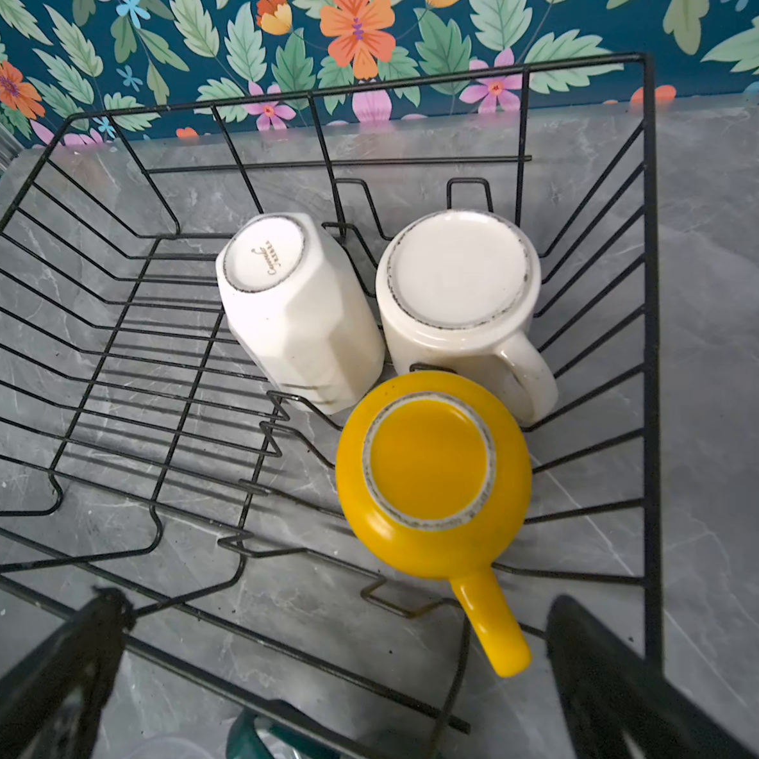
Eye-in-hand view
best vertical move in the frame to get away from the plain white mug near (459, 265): down
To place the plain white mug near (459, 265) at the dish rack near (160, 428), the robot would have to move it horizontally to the left in the image.
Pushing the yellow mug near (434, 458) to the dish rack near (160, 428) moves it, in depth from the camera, farther
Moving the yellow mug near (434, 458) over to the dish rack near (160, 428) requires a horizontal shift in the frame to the left.
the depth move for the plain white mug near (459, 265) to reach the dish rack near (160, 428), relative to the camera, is farther
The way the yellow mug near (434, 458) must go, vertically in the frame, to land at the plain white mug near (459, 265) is up.
